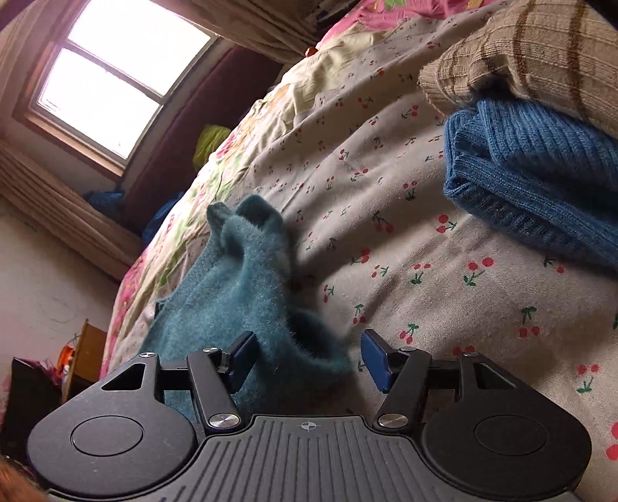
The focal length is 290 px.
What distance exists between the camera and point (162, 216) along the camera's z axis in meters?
1.774

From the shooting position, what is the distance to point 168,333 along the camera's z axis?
1.000ft

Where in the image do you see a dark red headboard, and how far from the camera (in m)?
(201, 116), 1.673 m

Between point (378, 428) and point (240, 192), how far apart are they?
1.456 feet

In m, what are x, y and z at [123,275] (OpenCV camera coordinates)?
(-1.571, 0.061, 2.071)

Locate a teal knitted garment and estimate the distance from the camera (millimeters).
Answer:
(247,278), 204 millimeters

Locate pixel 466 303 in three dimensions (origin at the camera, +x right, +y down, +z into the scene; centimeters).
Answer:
(7.1, 1.6, 11.5)

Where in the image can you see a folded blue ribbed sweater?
(541, 185)

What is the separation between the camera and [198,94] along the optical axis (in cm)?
159.8

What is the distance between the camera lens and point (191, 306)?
29.1 centimetres

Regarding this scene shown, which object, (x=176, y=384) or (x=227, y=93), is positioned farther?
(x=227, y=93)

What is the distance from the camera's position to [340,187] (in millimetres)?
244

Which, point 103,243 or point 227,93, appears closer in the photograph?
point 227,93

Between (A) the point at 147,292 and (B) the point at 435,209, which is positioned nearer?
(B) the point at 435,209

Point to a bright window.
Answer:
[116,89]

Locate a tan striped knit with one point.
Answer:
(522, 50)

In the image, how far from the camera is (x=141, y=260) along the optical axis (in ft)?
3.711

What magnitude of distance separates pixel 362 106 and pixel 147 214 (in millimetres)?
2187

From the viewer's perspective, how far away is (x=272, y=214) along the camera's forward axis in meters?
0.284

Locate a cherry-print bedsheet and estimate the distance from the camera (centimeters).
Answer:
[386,239], 18.3 centimeters

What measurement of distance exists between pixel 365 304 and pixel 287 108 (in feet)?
1.454

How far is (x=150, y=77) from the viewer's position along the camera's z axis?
161.2 cm

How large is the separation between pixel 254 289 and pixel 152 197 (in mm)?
2159
